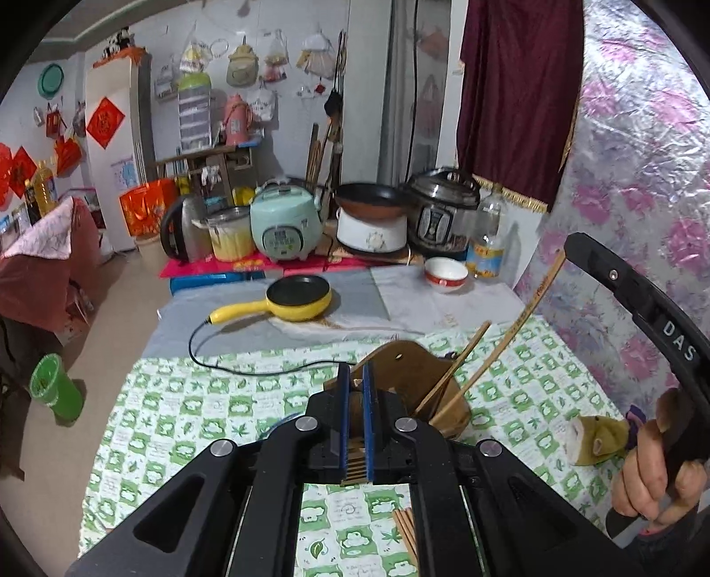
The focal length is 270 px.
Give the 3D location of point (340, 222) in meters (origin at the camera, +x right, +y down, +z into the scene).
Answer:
(-0.049, -0.245, 0.814)

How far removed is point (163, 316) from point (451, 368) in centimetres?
68.9

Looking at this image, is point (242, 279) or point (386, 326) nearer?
point (386, 326)

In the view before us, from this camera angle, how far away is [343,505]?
0.877 ft

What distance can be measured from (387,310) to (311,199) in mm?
373

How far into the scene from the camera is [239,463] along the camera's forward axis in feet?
0.20

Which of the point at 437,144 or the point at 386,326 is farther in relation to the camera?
the point at 437,144

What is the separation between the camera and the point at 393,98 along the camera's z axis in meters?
1.66

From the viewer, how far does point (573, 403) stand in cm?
36.7

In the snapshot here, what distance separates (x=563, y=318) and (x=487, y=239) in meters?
0.31

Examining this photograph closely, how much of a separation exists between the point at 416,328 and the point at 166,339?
0.56 meters

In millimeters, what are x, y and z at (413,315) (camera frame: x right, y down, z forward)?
(129, 31, 613)

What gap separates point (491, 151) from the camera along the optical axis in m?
0.74

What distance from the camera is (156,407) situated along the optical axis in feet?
1.16

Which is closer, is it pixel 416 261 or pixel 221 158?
pixel 416 261

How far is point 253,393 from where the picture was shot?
40.8 cm

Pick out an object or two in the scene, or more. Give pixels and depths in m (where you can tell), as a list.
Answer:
- pressure cooker (444, 209): 0.757 m
- yellow pan (300, 303): 0.573 m
- pale green rice cooker (286, 222): 0.690 m
- plastic bottle (486, 240): 0.675 m
- wooden holder (402, 377): 0.268 m
- dark wok (371, 198)

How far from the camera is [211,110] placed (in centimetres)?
131.4
